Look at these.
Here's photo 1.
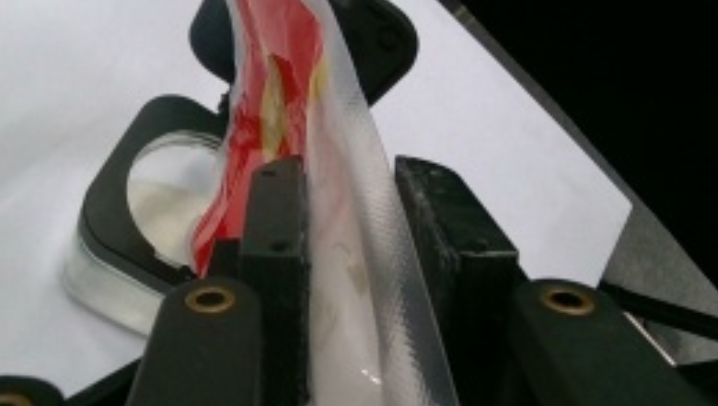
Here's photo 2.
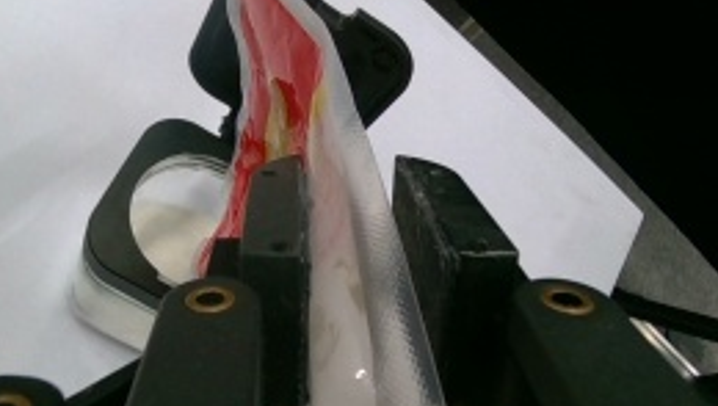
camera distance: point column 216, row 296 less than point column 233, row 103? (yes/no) Yes
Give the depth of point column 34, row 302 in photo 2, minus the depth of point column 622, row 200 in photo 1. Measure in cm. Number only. -23.6
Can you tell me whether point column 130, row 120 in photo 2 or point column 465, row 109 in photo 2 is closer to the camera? point column 130, row 120 in photo 2
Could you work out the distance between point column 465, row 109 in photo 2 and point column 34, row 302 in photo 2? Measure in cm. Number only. 31.3
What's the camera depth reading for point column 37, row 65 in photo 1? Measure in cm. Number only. 28.9
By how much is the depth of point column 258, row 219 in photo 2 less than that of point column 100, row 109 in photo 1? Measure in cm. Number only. 21.0
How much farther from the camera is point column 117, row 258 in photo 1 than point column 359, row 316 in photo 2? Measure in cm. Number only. 11.5
